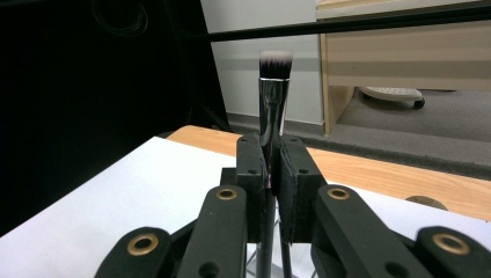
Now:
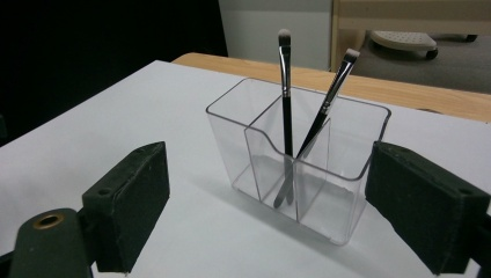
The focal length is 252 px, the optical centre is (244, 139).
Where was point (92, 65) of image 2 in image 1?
[92, 129]
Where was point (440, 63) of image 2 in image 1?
[428, 111]
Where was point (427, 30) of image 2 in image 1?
[412, 86]
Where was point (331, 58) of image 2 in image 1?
[324, 112]
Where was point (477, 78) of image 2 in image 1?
[466, 126]
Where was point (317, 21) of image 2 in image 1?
[308, 78]
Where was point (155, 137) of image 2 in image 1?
hidden
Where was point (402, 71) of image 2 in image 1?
[393, 120]
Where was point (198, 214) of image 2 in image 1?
out of view
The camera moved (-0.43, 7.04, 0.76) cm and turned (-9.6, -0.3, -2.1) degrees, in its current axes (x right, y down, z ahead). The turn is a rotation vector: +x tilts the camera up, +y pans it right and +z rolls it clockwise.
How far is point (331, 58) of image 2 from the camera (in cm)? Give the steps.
Match in image 1: (324, 112)
Lens distortion: small
With the camera's turn undone = (324, 112) rotated by (9.6, 0.3, 2.1) degrees = (330, 71)
Disparity in y = 71 - 58 = 13 px
Pixels from centre = 71 - 139 = -68 px
Depth = (focal length * move down - pixels from centre * move ahead) / disparity = (252 * 7.04 - (-68) * 0.76) / 13 = (1774.08 - (-51.68)) / 13 = 1825.76 / 13 = 140.4 cm
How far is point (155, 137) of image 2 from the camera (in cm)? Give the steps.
Match in image 1: hidden, so can't triangulate
Depth: about 36.3 cm
